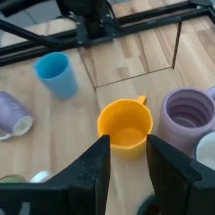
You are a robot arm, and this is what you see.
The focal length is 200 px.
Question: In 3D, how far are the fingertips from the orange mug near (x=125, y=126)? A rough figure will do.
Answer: 291 mm

